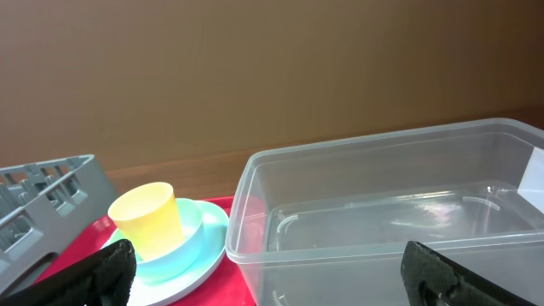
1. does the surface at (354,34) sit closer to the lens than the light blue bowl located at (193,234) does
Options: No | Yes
No
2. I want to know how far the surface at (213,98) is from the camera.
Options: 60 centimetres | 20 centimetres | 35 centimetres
60 centimetres
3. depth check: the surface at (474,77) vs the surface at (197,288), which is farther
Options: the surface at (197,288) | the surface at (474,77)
the surface at (474,77)
